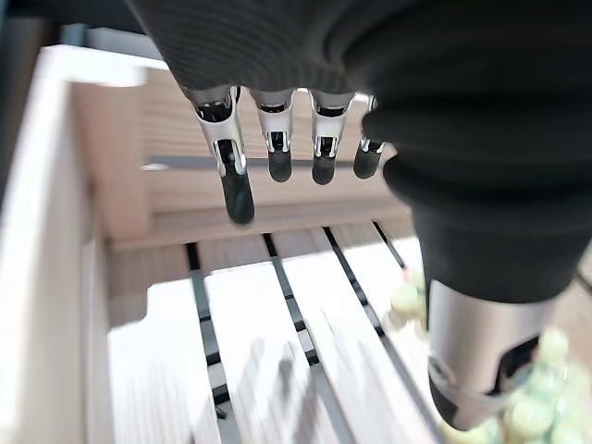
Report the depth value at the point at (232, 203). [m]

I'd say 0.125 m.

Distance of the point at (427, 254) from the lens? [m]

It's about 0.068 m away.

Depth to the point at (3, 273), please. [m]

It's about 0.075 m away.

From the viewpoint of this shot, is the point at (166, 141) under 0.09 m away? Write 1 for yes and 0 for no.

0

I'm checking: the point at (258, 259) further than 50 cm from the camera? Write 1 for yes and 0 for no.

0

